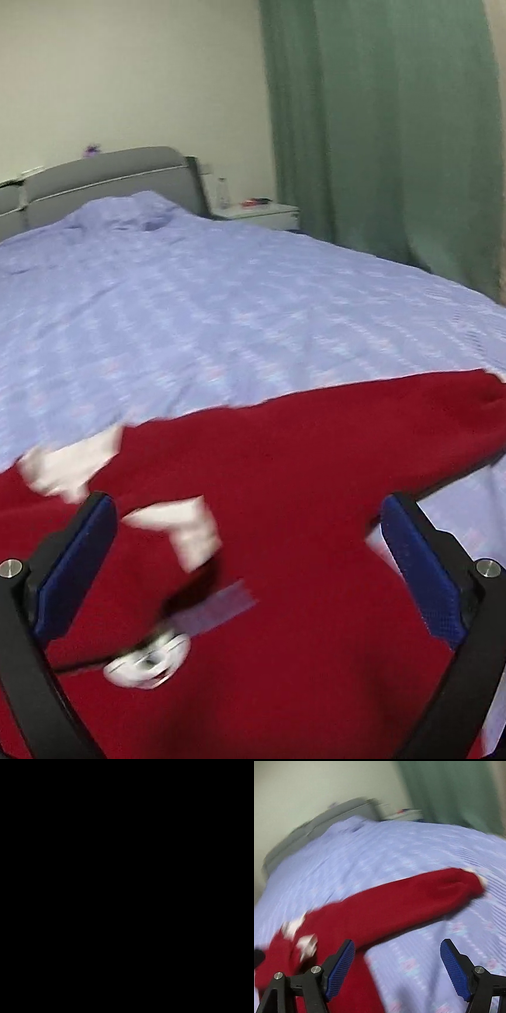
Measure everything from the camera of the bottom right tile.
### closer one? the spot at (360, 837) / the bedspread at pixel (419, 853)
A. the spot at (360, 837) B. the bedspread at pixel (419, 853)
B

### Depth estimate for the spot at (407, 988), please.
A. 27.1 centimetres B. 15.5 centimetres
B

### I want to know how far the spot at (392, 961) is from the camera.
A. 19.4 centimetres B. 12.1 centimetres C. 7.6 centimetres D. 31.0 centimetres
A

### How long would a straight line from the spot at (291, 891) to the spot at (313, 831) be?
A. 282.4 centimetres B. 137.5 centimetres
B

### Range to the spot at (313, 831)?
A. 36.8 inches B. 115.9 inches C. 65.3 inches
C

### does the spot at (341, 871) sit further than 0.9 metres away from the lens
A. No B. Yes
A

